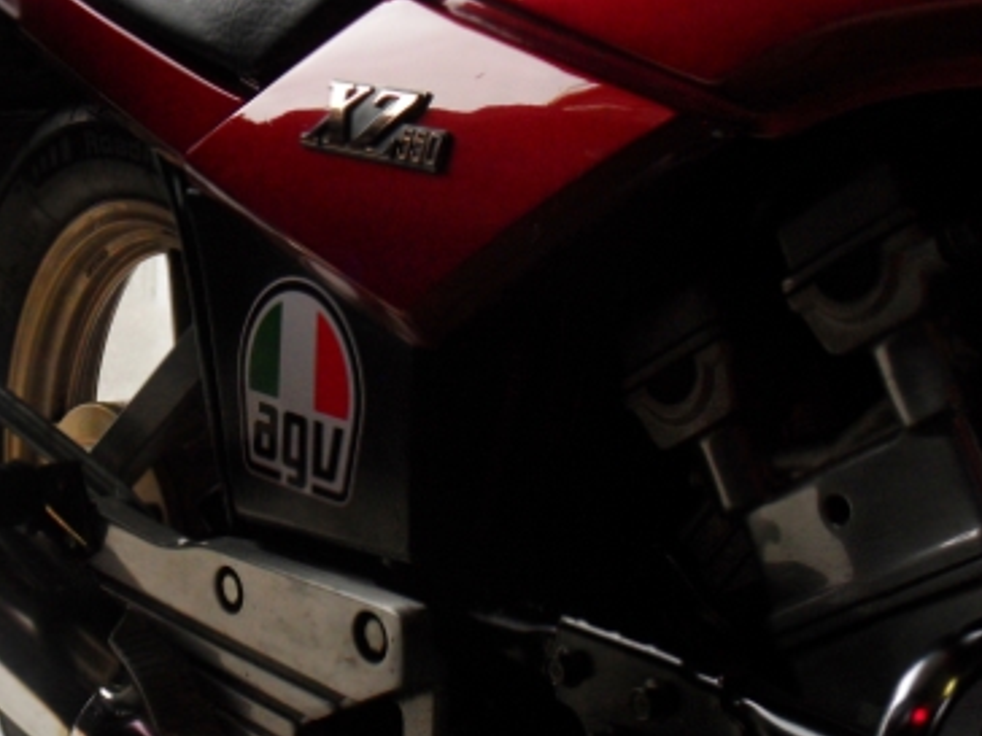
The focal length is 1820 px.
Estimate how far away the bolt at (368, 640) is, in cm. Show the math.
Opposite edges: (363, 611), (377, 662)
Actual span ≈ 2.4 cm
Span in pixels = sqrt((377 - 363)^2 + (662 - 611)^2) = 53 px
Depth = focal length * actual span / span in pixels = 1820 * 2.4 / 53 = 82.4 cm
